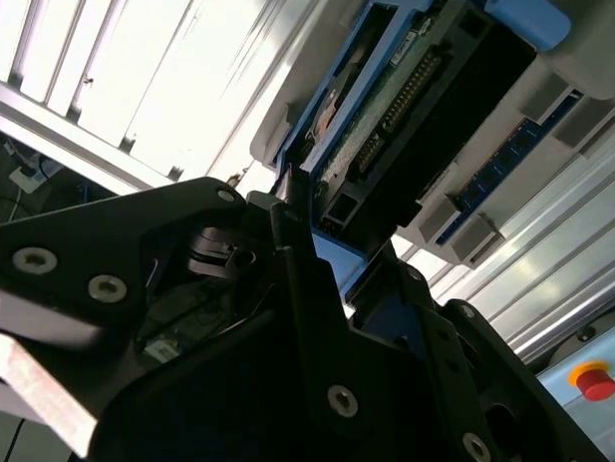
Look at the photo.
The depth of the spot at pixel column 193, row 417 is 2.4 in.
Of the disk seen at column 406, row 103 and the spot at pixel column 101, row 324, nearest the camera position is the spot at pixel column 101, row 324.
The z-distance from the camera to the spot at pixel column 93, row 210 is 3.3 in.
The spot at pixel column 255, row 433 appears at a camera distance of 2.5 in.
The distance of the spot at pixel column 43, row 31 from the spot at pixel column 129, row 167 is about 3.9 in.
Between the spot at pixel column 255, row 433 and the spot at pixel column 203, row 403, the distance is 0.4 in.
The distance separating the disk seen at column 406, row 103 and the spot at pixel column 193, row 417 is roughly 3.9 in.
